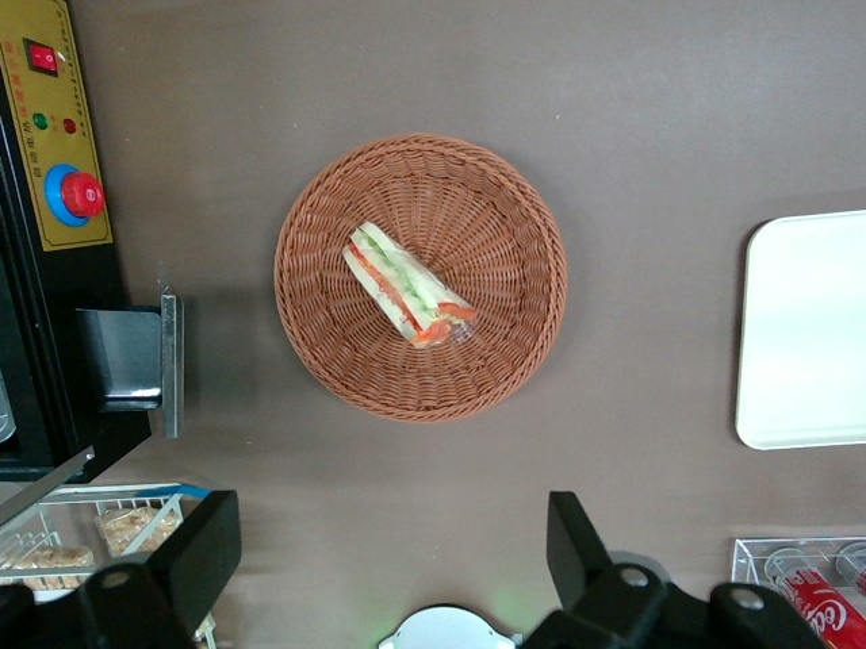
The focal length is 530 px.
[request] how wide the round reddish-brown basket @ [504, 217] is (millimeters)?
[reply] The real-world width of the round reddish-brown basket @ [504, 217] is close to 292 millimeters.
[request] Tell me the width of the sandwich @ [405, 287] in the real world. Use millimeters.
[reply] Edge to edge, the sandwich @ [405, 287] spans 57 millimeters.
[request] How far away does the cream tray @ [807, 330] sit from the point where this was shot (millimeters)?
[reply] The scene depth at the cream tray @ [807, 330] is 568 millimeters.
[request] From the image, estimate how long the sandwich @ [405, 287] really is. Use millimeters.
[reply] At its longest, the sandwich @ [405, 287] measures roughly 157 millimeters.
